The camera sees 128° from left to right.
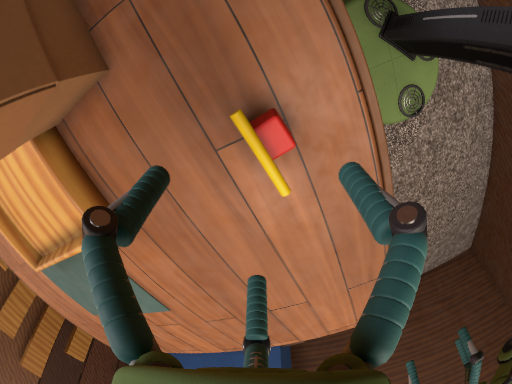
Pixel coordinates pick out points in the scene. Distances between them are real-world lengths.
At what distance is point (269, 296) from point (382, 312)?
0.430 metres

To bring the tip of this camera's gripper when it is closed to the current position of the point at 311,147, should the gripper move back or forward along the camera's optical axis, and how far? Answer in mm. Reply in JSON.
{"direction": "forward", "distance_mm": 135}

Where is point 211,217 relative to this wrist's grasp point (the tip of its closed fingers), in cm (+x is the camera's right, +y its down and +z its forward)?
(-6.3, 2.2, 19.4)

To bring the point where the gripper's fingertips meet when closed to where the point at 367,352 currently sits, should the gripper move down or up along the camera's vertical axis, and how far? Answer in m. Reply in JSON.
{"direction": "down", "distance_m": 0.026}

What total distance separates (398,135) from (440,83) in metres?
0.403

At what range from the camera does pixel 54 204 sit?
308 mm

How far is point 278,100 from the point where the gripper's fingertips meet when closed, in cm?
15.7

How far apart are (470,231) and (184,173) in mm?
2403

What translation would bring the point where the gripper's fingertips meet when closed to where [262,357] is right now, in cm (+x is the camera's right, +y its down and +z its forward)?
(0.4, 7.4, -2.8)

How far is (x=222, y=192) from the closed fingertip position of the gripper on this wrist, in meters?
0.177

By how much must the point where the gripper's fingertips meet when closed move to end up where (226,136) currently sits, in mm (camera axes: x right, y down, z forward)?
(-34, -79, 129)

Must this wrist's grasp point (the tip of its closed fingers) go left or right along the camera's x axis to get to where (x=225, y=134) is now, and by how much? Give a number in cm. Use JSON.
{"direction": "left", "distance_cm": 3.5}

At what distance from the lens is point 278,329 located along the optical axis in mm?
536

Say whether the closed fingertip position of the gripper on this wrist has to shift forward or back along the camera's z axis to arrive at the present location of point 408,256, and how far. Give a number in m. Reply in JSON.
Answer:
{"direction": "back", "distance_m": 0.074}

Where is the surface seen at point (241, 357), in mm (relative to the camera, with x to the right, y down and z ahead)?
(-124, 1413, 1597)

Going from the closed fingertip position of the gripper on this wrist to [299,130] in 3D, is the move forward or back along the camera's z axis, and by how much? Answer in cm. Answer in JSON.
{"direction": "forward", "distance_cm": 12.4}

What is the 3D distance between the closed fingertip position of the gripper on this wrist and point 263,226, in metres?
0.206

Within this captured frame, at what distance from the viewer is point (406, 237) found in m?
0.060

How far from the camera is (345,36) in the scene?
0.634 feet

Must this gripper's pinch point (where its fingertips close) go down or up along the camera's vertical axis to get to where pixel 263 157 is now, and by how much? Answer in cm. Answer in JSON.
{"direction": "up", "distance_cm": 4.8}
